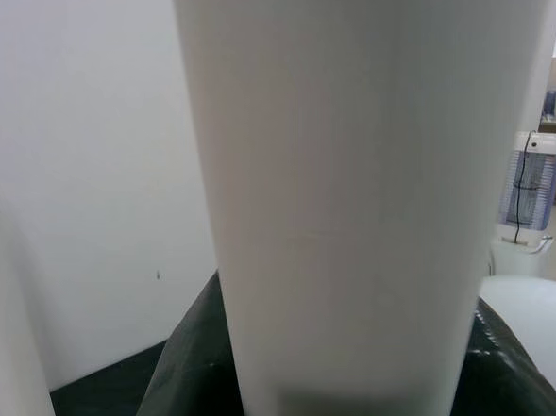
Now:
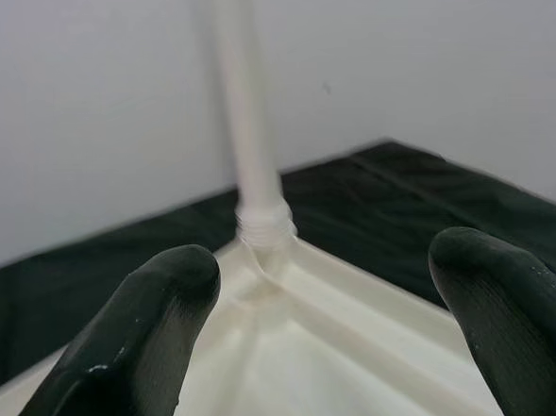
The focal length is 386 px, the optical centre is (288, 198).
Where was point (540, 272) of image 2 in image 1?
on the gripper
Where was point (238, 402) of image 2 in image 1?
out of view
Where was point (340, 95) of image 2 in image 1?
[162, 277]
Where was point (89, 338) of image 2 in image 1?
on the gripper
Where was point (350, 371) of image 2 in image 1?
out of view
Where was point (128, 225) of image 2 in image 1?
out of view
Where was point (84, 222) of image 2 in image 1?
out of view
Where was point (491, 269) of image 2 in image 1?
on the gripper
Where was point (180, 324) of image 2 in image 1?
on the gripper
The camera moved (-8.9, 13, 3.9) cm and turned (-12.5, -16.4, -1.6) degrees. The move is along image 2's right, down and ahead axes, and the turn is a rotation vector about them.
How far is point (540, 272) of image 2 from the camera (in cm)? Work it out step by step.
Same point in image 1: it moves with the camera, so can't triangulate
Depth ≈ 7.0 cm
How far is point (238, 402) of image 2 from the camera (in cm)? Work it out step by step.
Same point in image 1: out of view, so can't triangulate
Depth ≈ 26.3 cm
